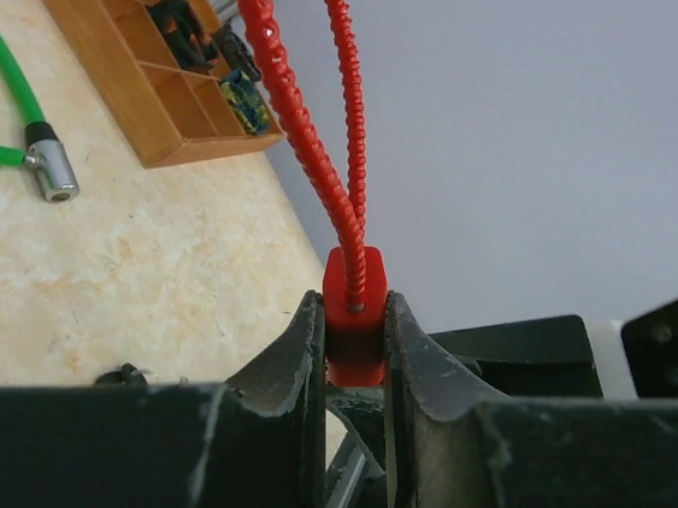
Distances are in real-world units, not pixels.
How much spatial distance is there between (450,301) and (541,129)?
314 mm

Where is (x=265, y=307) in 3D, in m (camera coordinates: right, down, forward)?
(-0.084, 0.062, 0.548)

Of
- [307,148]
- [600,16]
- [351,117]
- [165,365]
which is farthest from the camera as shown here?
[600,16]

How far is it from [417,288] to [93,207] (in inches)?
21.64

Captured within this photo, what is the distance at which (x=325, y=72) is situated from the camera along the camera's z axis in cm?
80.9

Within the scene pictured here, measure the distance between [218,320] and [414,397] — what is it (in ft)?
1.335

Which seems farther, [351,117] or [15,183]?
[15,183]

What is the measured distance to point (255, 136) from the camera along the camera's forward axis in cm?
64.5

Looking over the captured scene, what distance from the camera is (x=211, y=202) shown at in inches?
21.48

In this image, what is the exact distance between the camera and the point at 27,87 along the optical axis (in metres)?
0.349

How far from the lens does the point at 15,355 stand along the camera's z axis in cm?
26.5

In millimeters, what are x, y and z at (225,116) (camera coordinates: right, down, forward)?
(-143, -175, 596)

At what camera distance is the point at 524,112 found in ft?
2.407

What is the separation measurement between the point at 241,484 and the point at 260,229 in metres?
0.603

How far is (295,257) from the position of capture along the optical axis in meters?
0.699

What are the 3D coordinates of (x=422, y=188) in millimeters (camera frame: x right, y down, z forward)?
(140, -110, 785)

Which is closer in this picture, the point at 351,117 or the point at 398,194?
the point at 351,117

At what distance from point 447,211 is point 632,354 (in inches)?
22.77

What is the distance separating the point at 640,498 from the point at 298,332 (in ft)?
0.274

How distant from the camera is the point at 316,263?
771 mm

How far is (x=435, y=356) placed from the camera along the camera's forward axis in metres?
0.092

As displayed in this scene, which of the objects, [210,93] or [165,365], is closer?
[165,365]

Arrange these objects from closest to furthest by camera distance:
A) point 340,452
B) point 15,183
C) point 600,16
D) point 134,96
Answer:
1. point 15,183
2. point 134,96
3. point 340,452
4. point 600,16
